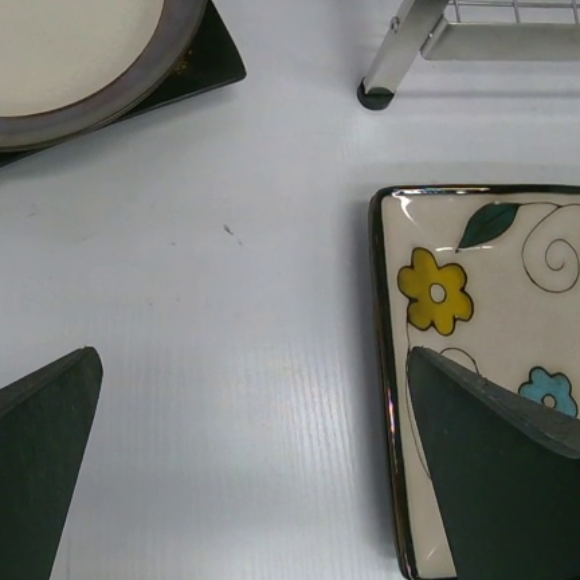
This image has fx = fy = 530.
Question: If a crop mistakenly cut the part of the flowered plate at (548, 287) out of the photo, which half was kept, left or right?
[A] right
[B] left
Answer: [B] left

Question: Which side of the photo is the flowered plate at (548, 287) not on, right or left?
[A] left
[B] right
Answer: [A] left

